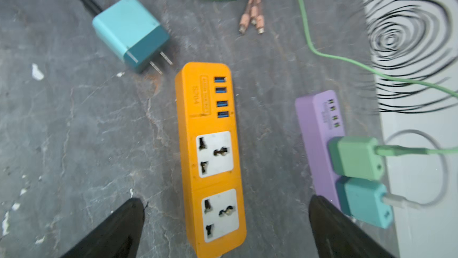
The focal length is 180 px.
To guard the plug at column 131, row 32 against a sideways collision with the orange power strip at column 205, row 106, on which side of the plug should a bumper go, left or right?
[a] left [b] right
b
Counting pixel rows from the top of the image, which of the plug or the purple power strip at column 317, row 108 has the lower row index?
[a] the plug [b] the purple power strip
a
Is a left pan the correct fix for the plug being off-centre?
[a] yes [b] no
a
Would an on-camera flash light the purple power strip at column 317, row 108 less strongly than the plug?
[a] no [b] yes
b
A person faces the camera. To push the purple power strip at column 317, row 108 toward the orange power strip at column 205, row 106, which way should they slide it, their left or right?
[a] left [b] right
b
Is the sign of range_to(the plug) minus range_to(the purple power strip at column 317, row 108) positive or negative?
[a] negative [b] positive
a
